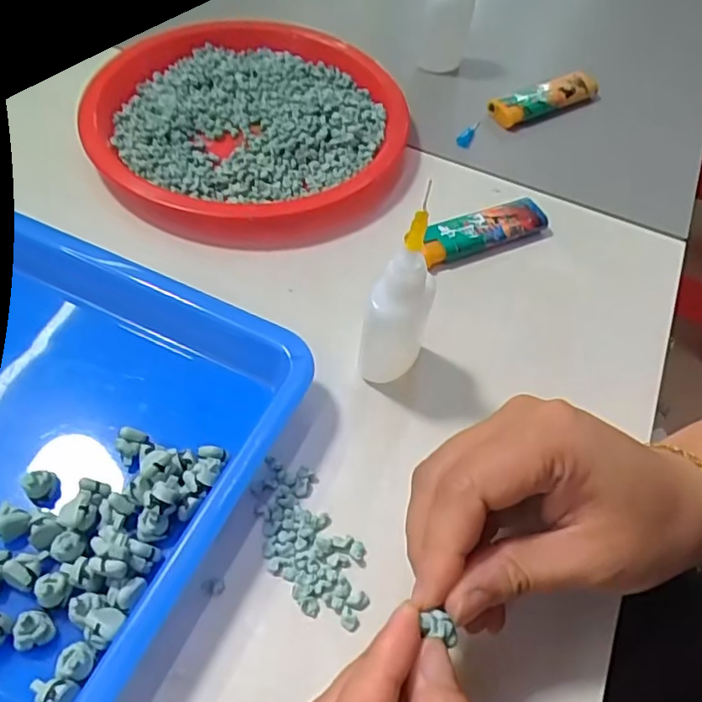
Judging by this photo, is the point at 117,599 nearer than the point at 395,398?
Yes

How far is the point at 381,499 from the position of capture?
0.254m

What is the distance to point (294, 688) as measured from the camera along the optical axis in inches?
8.31

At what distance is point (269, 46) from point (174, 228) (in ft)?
0.544

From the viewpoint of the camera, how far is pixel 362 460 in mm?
262

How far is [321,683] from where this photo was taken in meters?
0.213

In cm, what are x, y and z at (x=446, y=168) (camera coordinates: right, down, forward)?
(5.8, -11.1, 37.9)

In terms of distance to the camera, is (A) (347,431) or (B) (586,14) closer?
(A) (347,431)

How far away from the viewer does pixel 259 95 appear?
1.266ft

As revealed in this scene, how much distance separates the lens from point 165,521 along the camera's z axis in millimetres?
229

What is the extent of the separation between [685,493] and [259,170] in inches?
10.19

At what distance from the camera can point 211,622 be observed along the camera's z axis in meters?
0.221

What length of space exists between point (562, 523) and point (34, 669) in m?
0.179

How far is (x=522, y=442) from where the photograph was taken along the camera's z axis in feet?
0.623

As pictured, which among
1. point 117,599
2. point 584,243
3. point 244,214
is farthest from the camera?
point 584,243

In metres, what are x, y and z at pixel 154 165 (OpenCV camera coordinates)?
(-0.107, -0.101, 0.340)

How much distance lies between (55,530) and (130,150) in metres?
0.217

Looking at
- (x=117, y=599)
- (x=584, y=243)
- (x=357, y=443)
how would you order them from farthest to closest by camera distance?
(x=584, y=243) > (x=357, y=443) > (x=117, y=599)

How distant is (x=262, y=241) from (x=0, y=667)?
0.686 feet

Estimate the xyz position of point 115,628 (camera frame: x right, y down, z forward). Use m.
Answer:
(-0.077, 0.090, 0.203)

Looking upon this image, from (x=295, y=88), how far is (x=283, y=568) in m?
0.295

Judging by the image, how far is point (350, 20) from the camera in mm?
890

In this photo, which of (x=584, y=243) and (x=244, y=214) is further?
(x=584, y=243)
